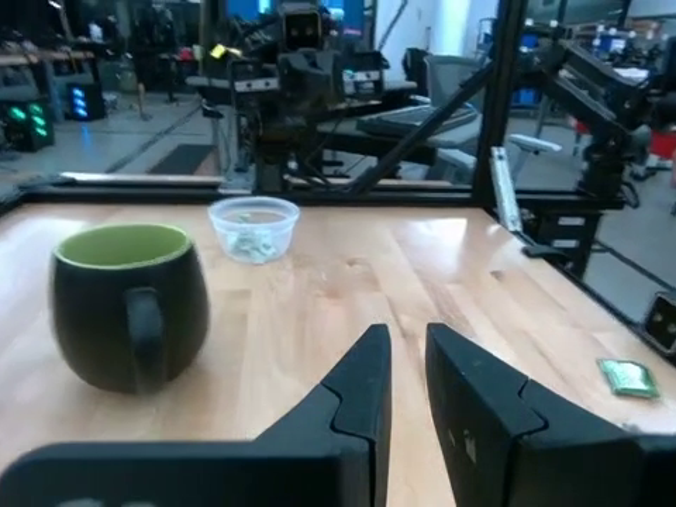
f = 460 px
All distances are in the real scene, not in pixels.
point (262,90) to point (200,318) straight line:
0.30 m
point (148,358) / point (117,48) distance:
5.28 m
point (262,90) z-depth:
0.53 m
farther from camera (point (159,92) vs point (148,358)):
Point (159,92)
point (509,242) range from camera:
0.66 m
